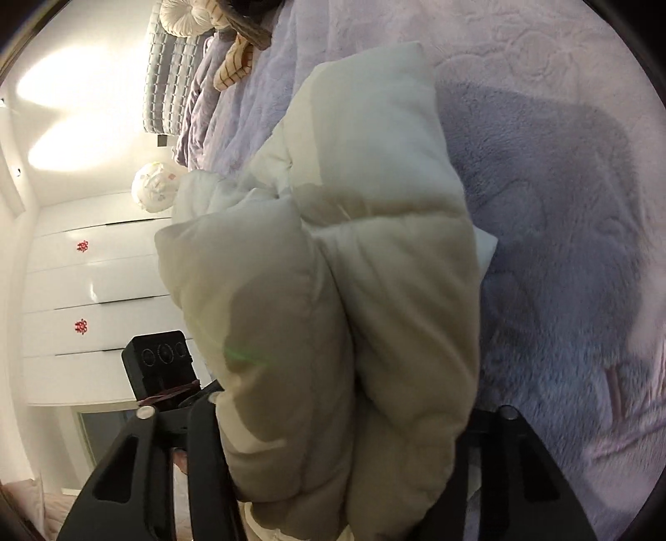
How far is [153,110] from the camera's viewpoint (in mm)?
1053

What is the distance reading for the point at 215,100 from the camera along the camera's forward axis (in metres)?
0.685

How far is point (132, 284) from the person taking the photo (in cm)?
165.3

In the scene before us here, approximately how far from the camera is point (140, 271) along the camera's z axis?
171.3 cm

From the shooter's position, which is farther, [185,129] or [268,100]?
[185,129]

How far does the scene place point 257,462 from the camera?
0.170 feet

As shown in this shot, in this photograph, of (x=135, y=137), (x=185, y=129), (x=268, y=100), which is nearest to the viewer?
(x=268, y=100)

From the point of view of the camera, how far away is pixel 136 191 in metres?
1.572

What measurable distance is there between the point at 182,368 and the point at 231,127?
448 millimetres

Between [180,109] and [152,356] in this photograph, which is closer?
[152,356]

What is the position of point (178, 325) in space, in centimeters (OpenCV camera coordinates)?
(-116.0, 32.6, 177.0)

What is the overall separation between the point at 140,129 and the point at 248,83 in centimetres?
160.8

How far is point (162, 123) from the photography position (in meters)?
1.185

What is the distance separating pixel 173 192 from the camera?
1.766 m

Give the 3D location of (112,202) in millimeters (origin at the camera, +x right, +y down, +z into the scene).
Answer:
(-1971, -748, 1670)

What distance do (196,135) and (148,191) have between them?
1071 mm

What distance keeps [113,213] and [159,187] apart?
1.930ft

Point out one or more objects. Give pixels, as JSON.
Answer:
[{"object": "padded headboard", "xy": [167, 83]}]
